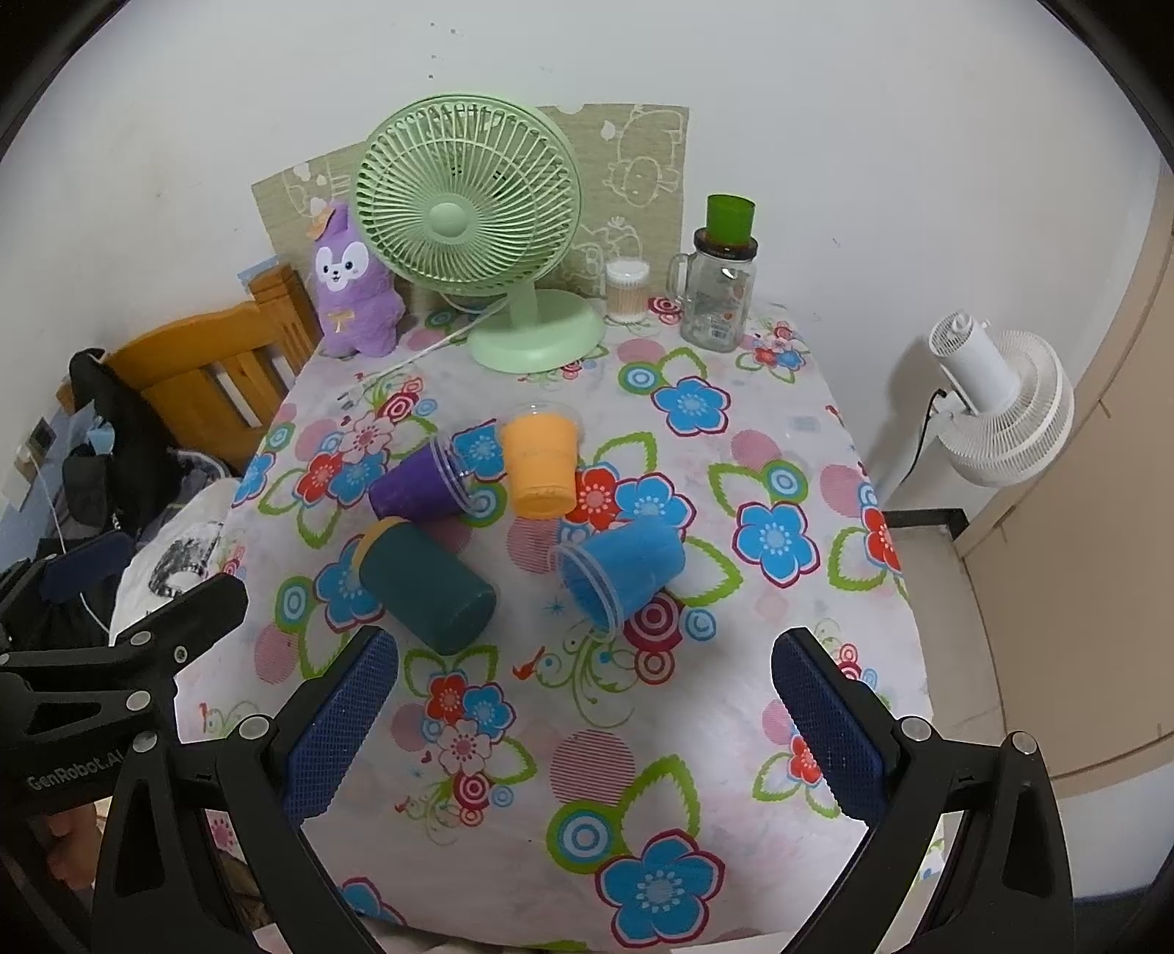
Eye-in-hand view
Q: Suppose a caption reads 'the blue cup located at (621, 569) appears on the right side of the purple cup located at (423, 489)'. Is the caption correct?
A: yes
Q: With a barrier placed midway between the purple cup located at (423, 489) and the blue cup located at (621, 569), which side of it in the image, left or right, would the arm reach to grab the purple cup located at (423, 489)?
A: left
